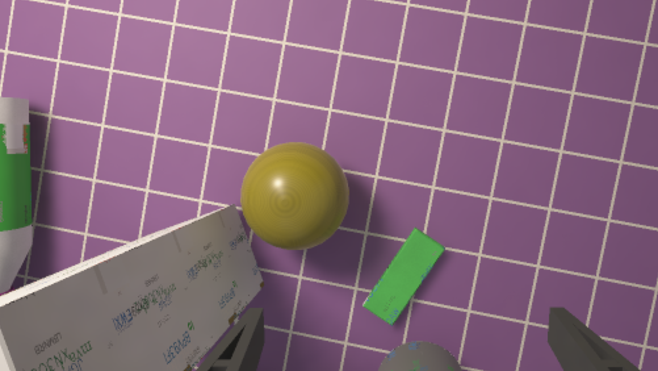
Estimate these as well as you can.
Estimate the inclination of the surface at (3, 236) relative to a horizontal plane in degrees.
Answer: 62 degrees
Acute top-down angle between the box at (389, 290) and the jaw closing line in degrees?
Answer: 56 degrees
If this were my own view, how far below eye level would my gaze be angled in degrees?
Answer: 81 degrees
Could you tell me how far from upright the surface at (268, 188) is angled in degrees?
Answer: 68 degrees
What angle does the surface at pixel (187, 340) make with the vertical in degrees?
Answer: 0 degrees
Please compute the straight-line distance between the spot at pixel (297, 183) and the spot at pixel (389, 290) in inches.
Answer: 3.8 inches
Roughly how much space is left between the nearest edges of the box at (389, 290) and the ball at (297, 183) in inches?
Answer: 1.7 inches
